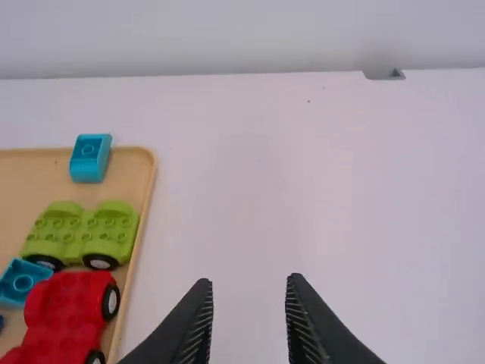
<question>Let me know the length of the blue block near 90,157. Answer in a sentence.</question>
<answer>The length of the blue block near 90,157 is about 5.7 cm.</answer>
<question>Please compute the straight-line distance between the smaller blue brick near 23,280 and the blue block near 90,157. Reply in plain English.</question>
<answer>Straight-line distance, the smaller blue brick near 23,280 to the blue block near 90,157: 14.0 cm.</answer>
